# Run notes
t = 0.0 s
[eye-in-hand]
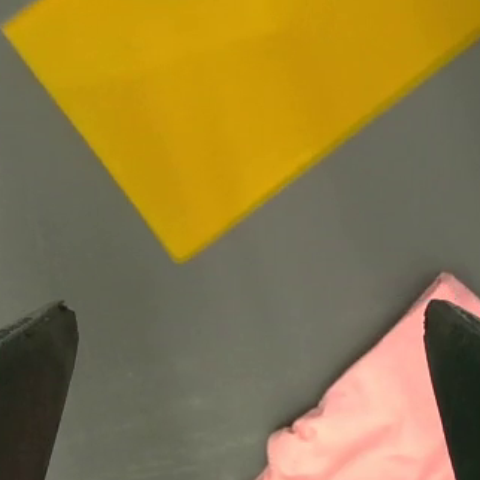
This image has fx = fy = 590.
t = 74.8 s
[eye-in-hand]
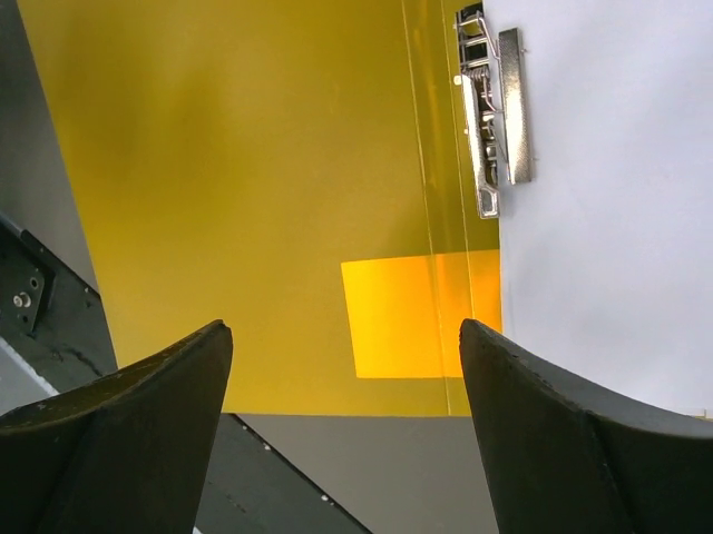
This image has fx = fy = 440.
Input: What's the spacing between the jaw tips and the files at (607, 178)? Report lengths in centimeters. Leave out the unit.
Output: 13.9
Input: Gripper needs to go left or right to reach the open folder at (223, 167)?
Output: left
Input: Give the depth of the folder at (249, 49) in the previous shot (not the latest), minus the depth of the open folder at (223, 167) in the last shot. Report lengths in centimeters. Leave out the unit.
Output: 20.7
